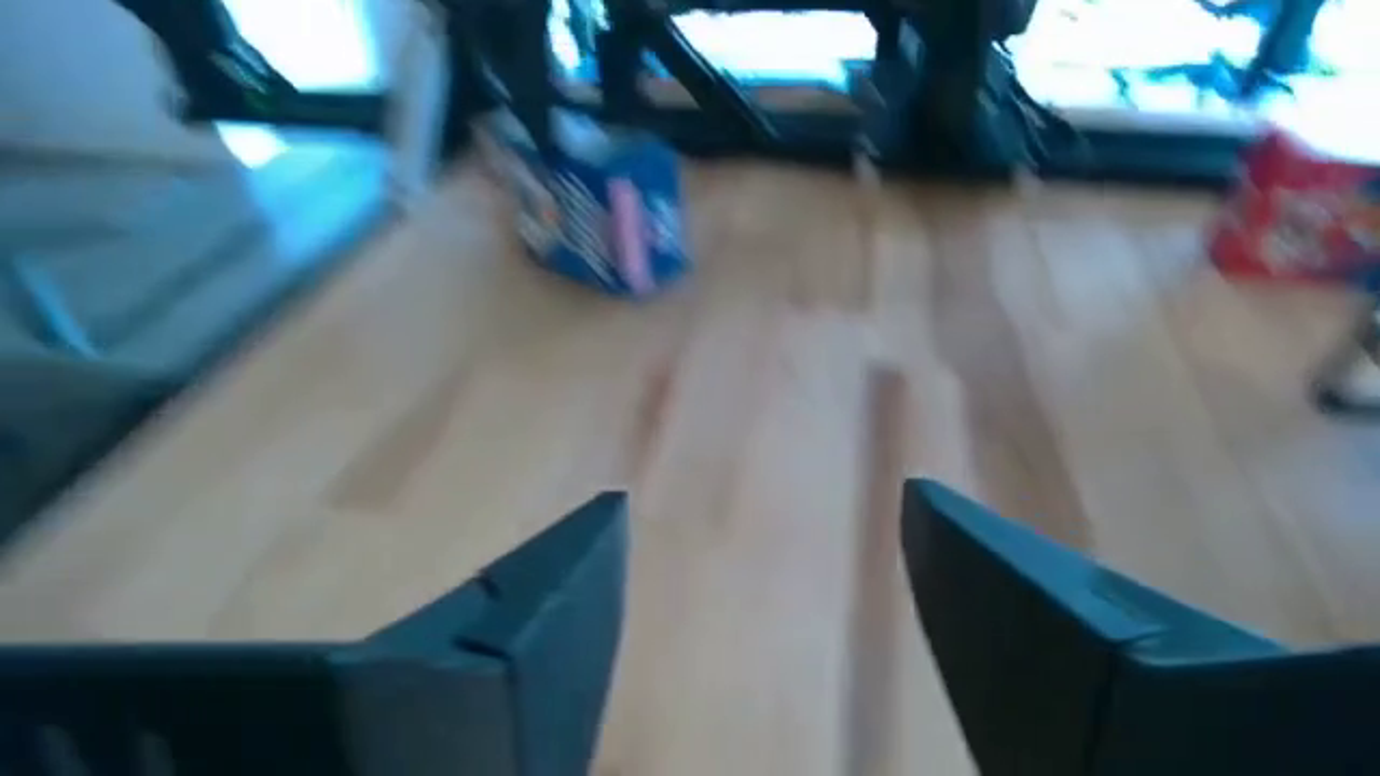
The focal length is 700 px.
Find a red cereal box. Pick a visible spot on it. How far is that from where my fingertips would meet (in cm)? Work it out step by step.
Where the fingertips would meet: at (771, 509), depth ≈ 10.9 cm
Red cereal box: at (1296, 229), depth ≈ 36.9 cm
Forward = object depth - fingertip depth = 36.9 - 10.9 = 26.0 cm
Right of the fingertips ≈ 30.5 cm
Down from the fingertips ≈ -10.4 cm
Total distance = √(forward² + right² + down²) = √(26.0² + 30.5² + (-10.4)²) = 41.4 cm
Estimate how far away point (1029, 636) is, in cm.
7.1
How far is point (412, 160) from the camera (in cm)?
48.7
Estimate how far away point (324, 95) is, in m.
0.56
